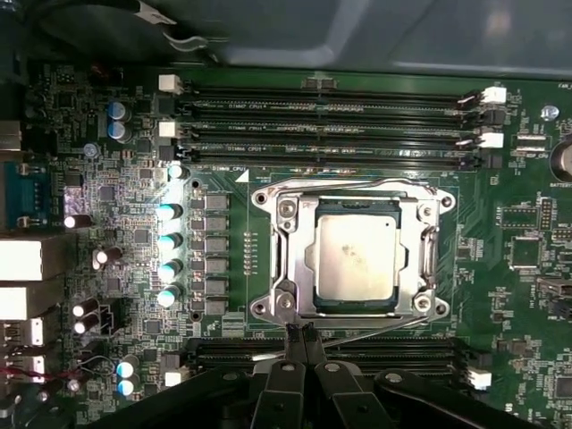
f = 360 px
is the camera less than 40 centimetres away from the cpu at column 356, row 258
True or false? True
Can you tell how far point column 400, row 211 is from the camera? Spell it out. Eighteen centimetres
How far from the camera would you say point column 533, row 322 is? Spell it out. Nineteen centimetres
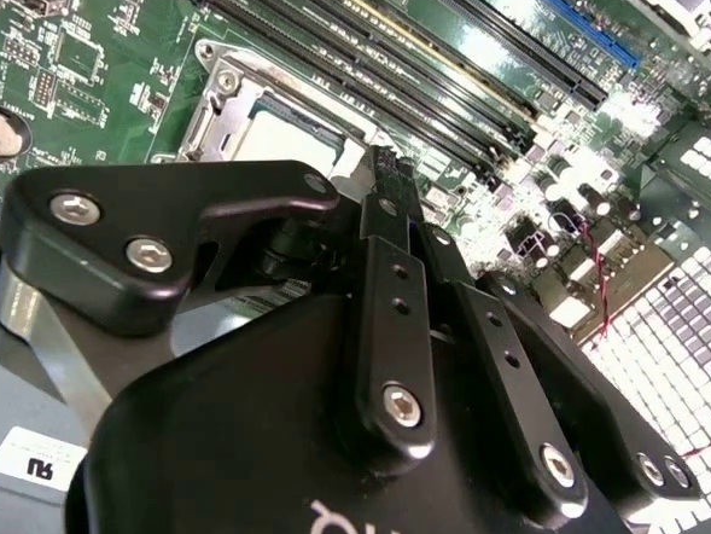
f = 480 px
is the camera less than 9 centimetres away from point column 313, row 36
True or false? False
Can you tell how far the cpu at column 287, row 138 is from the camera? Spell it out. Twenty-one centimetres
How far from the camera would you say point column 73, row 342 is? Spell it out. Seven centimetres
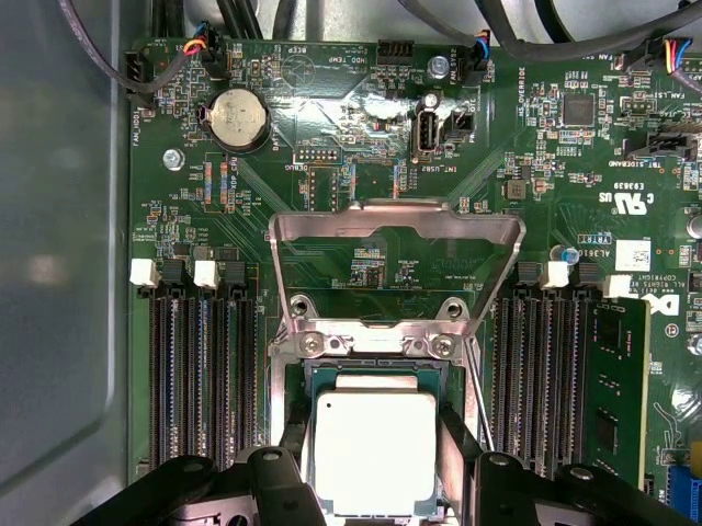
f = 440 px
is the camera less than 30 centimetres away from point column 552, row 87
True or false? True
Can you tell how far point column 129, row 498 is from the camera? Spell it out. Nine centimetres
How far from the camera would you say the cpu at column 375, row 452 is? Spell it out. Fifteen centimetres
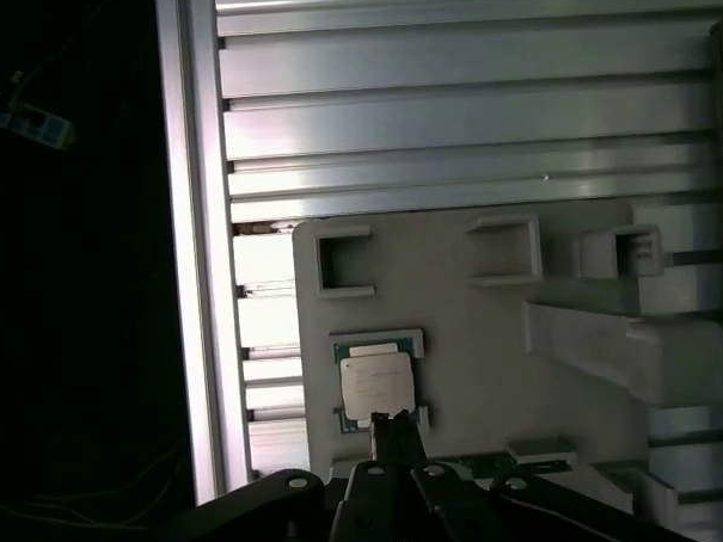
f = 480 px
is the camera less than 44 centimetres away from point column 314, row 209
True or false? True
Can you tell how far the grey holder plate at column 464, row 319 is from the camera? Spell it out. Thirty centimetres
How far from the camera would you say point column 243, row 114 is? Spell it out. Thirty centimetres
